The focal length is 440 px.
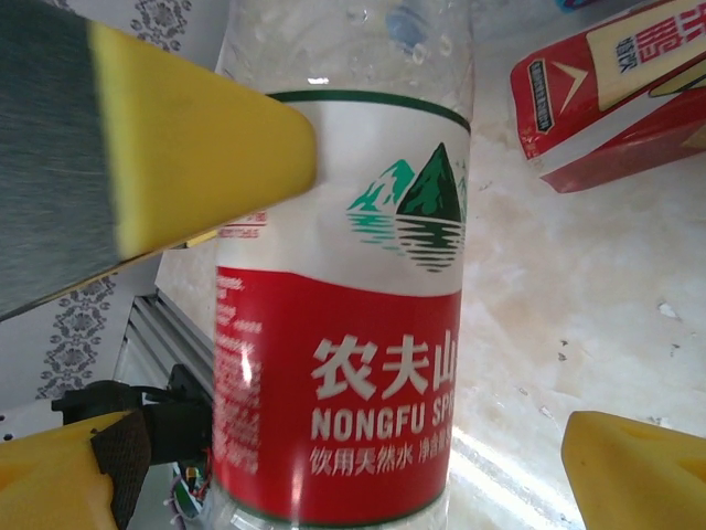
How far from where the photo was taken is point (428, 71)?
99 millimetres

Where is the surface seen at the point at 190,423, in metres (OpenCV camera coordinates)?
(-0.172, 0.162, 0.454)

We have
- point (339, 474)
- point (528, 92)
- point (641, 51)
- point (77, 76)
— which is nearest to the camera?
point (77, 76)

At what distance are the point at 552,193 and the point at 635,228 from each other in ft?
0.16

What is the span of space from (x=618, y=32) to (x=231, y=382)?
0.668 feet

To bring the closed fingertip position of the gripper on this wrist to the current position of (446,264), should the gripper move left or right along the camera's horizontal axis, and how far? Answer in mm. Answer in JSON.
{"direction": "right", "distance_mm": 20}

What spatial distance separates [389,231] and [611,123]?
14.4cm

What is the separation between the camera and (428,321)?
0.10 m

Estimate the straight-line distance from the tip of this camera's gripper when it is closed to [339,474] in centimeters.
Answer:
0.9

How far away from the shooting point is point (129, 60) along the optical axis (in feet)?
0.21

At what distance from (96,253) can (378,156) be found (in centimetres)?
5.5

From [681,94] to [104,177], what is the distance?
19.8 cm

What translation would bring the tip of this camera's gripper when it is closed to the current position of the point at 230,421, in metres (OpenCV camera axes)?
(-0.029, -0.001, 0.005)

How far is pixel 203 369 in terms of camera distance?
51.4 cm

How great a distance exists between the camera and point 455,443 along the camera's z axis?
0.28 meters

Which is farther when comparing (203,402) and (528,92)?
(203,402)

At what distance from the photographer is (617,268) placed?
0.23m

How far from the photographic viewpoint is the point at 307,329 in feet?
0.29

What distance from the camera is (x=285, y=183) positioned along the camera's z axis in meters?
0.08

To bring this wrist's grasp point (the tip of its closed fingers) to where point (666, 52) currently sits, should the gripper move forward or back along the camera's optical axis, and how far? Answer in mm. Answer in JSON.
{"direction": "forward", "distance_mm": 73}

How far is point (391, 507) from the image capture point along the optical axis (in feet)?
0.30

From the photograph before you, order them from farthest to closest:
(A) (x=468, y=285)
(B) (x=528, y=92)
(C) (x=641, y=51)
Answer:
(A) (x=468, y=285), (B) (x=528, y=92), (C) (x=641, y=51)

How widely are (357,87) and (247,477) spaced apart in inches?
3.42

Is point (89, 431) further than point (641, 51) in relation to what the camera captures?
No

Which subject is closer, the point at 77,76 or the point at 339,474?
the point at 77,76

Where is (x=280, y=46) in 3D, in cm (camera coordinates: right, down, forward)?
(-1.6, -4.9, 9.5)

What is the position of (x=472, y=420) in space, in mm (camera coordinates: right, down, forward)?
(74, 93, 268)
